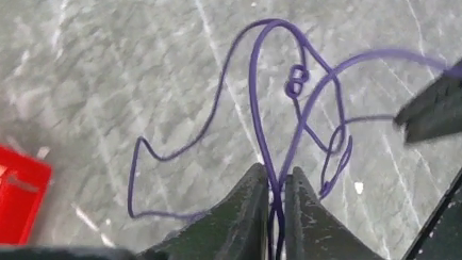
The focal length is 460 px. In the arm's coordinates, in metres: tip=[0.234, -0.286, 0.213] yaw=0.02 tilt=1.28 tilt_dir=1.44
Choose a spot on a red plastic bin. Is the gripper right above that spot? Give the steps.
Red plastic bin: at (7, 192)
Going straight down, the gripper lands at: (158, 233)
Error right in the image ≈ -0.089 m
Error up in the image ≈ 0.011 m
Image right, in the arm's axes = (cos(yaw), sin(yaw)) = (cos(0.02), sin(0.02)) = (1.000, 0.020)
Image up, in the arm's axes = (-sin(yaw), cos(yaw)) = (-0.020, 1.000)
Move = error right · image right + error up · image up = -0.089 · (1.000, 0.020) + 0.011 · (-0.020, 1.000) = (-0.089, 0.009) m
New position = tip + move = (0.234, -0.286) + (-0.089, 0.009) = (0.145, -0.277) m
Length of the move = √((-0.089)² + 0.009²) = 0.089 m
Lined up (within 0.02 m)? 0.089 ≥ 0.02, so no
